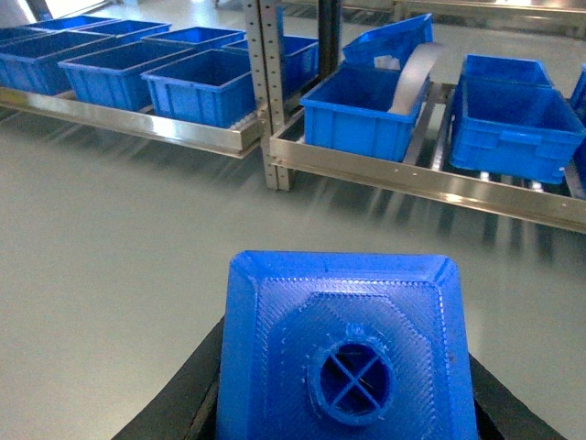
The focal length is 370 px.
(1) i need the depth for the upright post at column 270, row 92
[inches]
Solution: Roughly 50.9 inches.
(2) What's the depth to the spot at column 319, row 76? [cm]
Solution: Roughly 185.4 centimetres.
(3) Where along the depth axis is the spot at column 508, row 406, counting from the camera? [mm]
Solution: Roughly 65 millimetres.
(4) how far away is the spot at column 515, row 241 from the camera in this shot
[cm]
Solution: Roughly 138.9 centimetres.
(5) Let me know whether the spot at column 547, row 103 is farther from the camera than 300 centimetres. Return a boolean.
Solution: False
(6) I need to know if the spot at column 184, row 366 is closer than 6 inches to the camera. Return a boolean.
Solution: True
